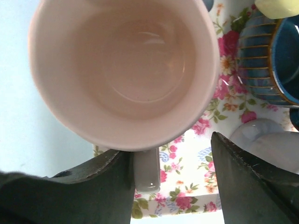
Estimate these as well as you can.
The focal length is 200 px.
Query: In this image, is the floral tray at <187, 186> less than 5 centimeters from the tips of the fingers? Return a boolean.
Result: False
